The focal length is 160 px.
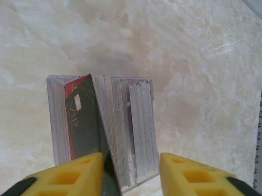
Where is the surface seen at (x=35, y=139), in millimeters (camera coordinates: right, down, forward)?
(-93, 39, 156)

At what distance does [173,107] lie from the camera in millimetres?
243

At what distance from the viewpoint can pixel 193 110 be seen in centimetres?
26.3

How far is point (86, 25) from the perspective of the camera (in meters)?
0.187

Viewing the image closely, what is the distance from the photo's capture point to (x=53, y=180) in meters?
0.066

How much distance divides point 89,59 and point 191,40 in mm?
181

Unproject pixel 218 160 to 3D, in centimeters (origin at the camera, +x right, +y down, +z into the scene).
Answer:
(15.8, 10.9, 28.7)

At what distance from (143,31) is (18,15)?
0.478 ft

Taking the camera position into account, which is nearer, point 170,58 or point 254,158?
point 170,58

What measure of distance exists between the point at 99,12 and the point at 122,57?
0.061 meters

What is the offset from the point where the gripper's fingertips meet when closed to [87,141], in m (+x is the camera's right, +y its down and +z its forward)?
(-0.029, -0.008, 0.011)

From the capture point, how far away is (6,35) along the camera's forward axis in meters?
0.150

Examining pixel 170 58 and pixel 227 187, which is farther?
pixel 170 58

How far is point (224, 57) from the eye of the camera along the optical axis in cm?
31.3

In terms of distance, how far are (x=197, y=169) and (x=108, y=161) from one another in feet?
0.153

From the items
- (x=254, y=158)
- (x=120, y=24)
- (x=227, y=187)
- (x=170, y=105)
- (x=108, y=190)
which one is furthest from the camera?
(x=254, y=158)

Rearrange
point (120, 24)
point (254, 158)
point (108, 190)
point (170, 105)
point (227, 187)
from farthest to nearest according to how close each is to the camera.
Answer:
point (254, 158) → point (170, 105) → point (120, 24) → point (108, 190) → point (227, 187)

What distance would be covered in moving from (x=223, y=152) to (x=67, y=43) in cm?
31.3

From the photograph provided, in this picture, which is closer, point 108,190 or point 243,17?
point 108,190

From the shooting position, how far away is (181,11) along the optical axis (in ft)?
0.862

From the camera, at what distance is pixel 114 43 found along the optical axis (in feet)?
0.664

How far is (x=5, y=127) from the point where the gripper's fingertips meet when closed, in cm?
12.7

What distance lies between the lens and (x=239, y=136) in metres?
0.321

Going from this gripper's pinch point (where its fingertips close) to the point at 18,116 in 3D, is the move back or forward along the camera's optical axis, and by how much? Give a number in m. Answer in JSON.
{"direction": "forward", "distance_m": 0.058}

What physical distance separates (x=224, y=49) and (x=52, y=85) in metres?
0.317

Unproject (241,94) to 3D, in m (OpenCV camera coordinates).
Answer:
(0.233, -0.010, 0.335)

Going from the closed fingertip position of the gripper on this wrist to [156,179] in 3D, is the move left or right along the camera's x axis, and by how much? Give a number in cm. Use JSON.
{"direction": "right", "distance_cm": 3.5}
